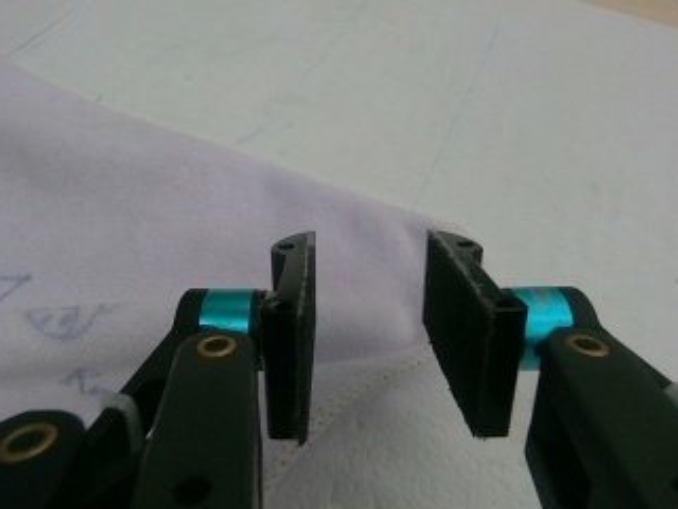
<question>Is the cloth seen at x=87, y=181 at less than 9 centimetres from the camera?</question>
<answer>No</answer>
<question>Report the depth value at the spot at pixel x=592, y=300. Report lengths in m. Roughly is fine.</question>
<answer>0.16 metres</answer>
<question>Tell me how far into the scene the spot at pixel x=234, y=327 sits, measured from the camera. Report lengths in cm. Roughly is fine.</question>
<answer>8 centimetres</answer>
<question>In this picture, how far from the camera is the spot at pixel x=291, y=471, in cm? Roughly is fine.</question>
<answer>12 centimetres</answer>
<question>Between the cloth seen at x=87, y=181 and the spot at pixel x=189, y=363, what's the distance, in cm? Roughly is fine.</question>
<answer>14 centimetres</answer>
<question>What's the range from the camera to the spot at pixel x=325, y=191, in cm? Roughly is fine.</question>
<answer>18 centimetres</answer>
